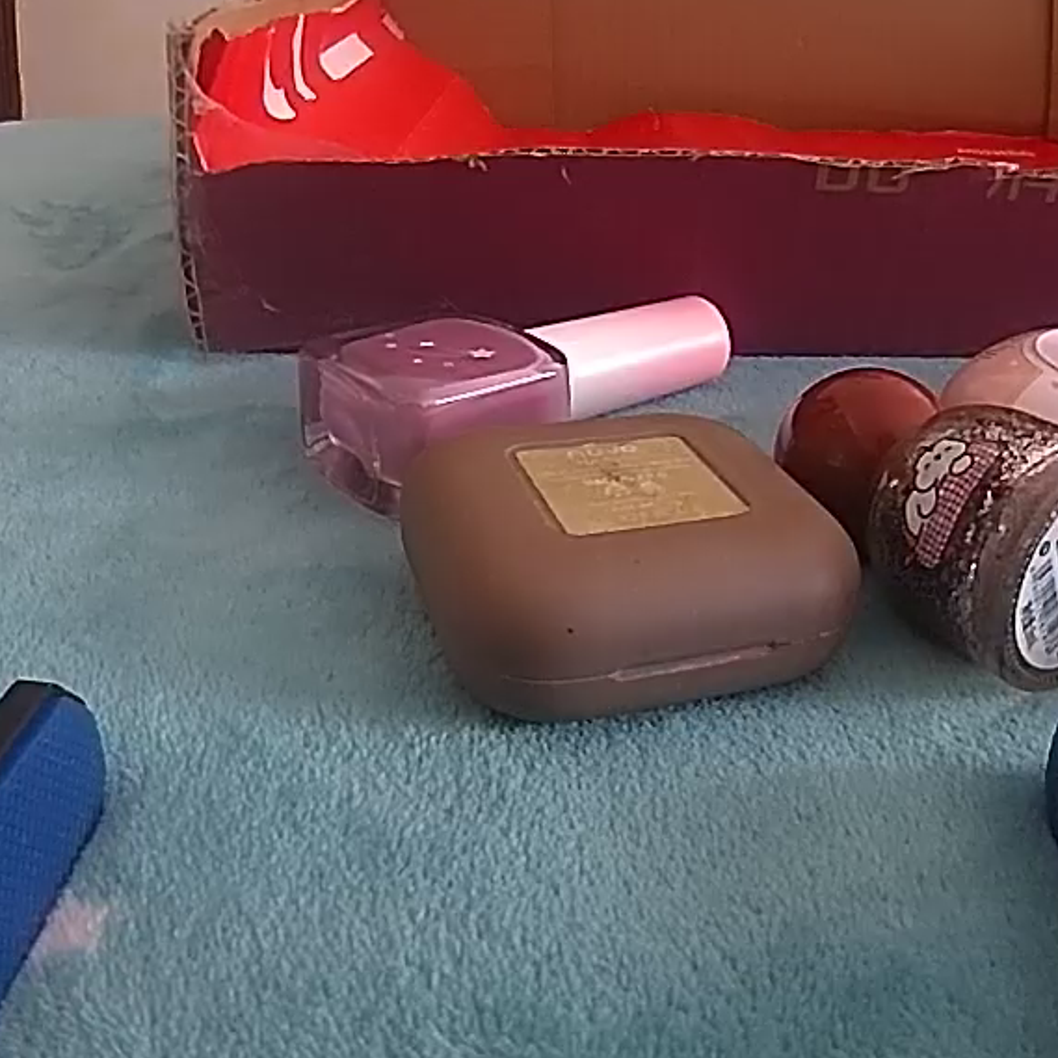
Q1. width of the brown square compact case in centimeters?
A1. about 5.0 cm

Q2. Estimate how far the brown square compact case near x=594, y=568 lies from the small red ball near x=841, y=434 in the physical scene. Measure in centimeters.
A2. about 4.9 cm

